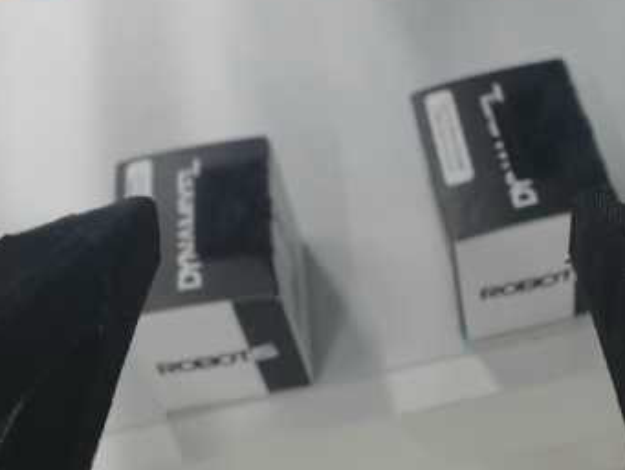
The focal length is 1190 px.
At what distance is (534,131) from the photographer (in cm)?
33.9

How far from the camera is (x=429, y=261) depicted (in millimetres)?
384

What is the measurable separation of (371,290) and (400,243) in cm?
2.0

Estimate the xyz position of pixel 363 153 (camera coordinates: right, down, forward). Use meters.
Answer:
(0.018, -0.029, 0.416)

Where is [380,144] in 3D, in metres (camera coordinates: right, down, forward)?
(0.024, -0.032, 0.417)

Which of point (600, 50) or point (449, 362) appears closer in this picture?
point (449, 362)

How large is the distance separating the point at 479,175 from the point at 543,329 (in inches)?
2.30

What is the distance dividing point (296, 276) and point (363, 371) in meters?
0.036

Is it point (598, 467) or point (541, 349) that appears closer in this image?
point (541, 349)

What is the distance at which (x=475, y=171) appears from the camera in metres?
0.333

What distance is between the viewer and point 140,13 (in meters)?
0.478

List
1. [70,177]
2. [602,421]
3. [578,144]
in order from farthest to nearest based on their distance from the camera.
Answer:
1. [70,177]
2. [602,421]
3. [578,144]

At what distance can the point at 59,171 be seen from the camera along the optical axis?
0.436 metres

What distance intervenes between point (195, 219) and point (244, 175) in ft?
0.066

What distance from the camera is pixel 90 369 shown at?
0.471 ft

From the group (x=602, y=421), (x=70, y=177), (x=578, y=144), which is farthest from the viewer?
(x=70, y=177)

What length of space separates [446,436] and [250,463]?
0.061 metres

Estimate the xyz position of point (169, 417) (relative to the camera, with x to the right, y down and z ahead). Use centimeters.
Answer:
(-4.4, 5.6, 36.8)

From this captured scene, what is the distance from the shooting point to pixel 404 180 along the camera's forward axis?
0.405 m

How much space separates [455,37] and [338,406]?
155mm

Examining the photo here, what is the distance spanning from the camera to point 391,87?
43.2cm

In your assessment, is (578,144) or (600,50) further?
(600,50)

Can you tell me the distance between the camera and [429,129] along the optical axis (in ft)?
1.136
